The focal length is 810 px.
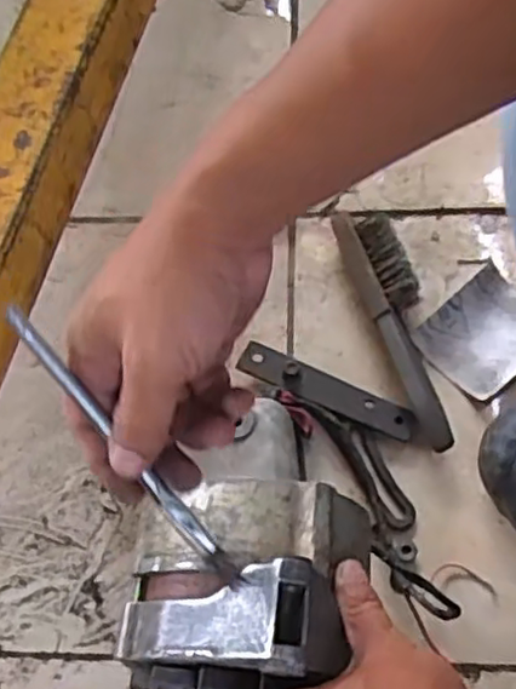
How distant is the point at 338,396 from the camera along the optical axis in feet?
2.239

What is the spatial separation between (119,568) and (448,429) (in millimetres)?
293

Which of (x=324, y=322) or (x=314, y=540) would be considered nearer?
(x=314, y=540)

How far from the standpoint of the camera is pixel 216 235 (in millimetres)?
320

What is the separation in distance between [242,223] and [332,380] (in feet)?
1.252

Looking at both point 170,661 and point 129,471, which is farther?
point 170,661

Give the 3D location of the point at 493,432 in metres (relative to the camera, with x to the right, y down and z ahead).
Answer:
(0.186, 0.071, 0.634)

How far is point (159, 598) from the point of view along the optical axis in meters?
0.428

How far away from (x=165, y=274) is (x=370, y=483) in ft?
1.269

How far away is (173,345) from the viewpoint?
0.319m

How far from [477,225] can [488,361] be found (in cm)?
13.7

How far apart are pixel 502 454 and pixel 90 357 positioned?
38.8cm

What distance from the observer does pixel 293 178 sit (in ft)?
1.025

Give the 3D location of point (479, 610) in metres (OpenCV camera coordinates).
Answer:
(0.172, 0.208, 0.613)

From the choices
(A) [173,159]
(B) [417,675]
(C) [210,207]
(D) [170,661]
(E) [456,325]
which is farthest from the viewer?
(A) [173,159]

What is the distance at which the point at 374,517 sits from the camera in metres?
0.644

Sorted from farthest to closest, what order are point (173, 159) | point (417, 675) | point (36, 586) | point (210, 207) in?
point (173, 159) → point (36, 586) → point (417, 675) → point (210, 207)

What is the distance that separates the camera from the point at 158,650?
1.343ft

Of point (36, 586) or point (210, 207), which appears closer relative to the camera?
point (210, 207)

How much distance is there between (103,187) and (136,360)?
1.692 feet

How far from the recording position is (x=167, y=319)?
318 millimetres

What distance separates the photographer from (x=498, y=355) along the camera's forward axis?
0.698 m

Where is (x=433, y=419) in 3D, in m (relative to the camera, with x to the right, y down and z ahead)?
(0.145, 0.064, 0.667)
